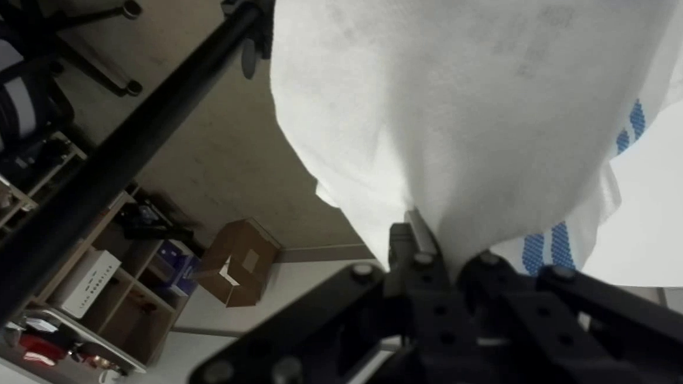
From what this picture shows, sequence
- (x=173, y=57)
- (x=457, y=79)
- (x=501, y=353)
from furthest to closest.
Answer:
(x=173, y=57)
(x=457, y=79)
(x=501, y=353)

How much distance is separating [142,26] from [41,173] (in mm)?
1101

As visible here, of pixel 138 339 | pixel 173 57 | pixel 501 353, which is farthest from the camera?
pixel 138 339

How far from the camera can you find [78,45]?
6.144 feet

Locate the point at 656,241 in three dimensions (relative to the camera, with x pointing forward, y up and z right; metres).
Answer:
(0.695, -0.081, 0.515)

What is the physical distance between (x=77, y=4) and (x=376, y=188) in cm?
199.5

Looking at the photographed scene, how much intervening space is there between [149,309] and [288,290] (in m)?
0.99

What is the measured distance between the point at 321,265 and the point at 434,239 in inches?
94.22

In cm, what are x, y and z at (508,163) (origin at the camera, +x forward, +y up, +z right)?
(14.1, 0.9, 5.5)

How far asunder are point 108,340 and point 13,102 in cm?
160.1

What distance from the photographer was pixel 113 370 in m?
2.49

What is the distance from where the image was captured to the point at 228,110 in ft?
6.20

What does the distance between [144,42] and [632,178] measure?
175.6cm

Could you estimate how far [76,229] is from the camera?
0.25m

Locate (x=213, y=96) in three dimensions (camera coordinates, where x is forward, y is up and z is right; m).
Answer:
(1.857, 0.409, -0.549)

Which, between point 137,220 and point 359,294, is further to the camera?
point 137,220

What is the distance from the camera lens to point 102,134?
7.663 feet

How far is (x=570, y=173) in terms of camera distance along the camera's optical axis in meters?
0.14

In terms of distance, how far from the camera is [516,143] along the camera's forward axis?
0.14m

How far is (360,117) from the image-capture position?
165 millimetres

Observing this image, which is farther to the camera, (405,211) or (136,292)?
(136,292)

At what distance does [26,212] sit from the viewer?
7.359 ft

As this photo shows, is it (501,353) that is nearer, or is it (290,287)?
(501,353)
